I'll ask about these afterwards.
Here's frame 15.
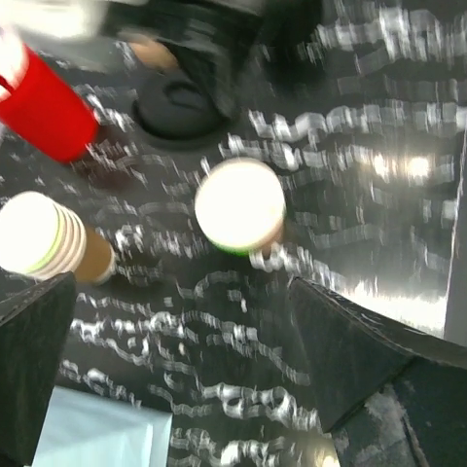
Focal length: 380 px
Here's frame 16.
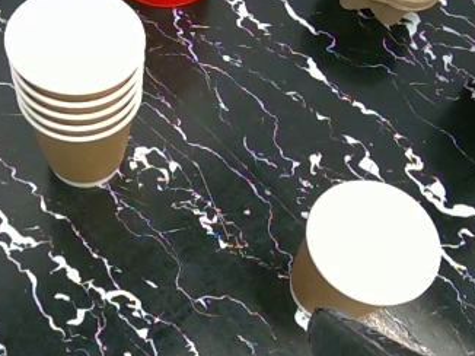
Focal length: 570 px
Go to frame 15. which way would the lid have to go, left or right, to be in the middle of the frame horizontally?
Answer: Right
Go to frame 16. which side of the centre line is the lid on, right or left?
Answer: Left
